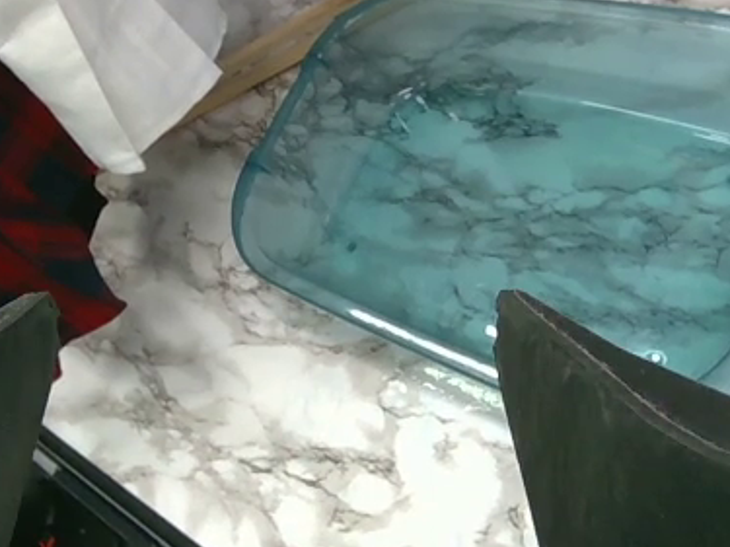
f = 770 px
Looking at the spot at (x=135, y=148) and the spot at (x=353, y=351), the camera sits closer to the spot at (x=135, y=148).
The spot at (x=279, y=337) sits 0.61 m from the camera.
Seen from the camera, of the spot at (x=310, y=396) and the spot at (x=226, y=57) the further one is the spot at (x=226, y=57).
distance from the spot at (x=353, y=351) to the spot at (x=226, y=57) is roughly 0.31 m
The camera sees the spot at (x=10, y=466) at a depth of 0.12 m.
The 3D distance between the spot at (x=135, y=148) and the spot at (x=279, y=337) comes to 0.23 m.
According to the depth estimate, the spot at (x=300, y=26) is 0.68 m from the camera.
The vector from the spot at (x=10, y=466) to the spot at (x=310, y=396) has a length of 0.45 m.
